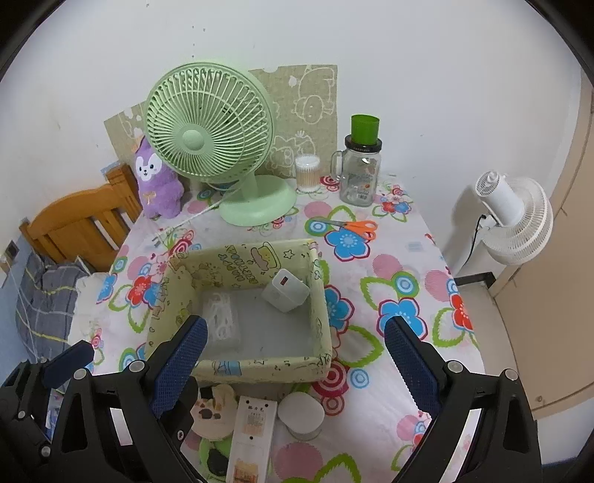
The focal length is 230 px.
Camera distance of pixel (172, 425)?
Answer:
It's 0.067 meters away.
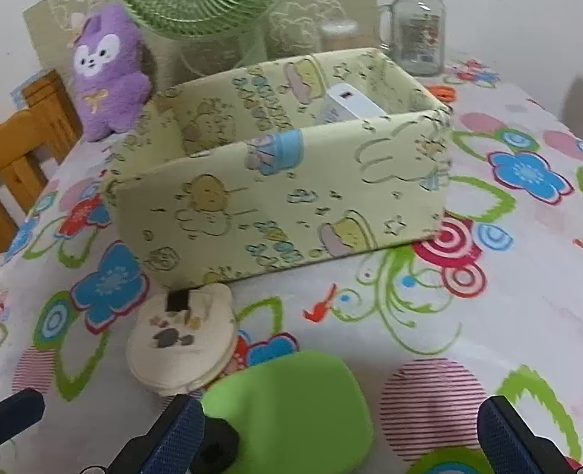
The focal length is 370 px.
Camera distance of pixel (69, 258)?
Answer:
It's 0.318 meters away.
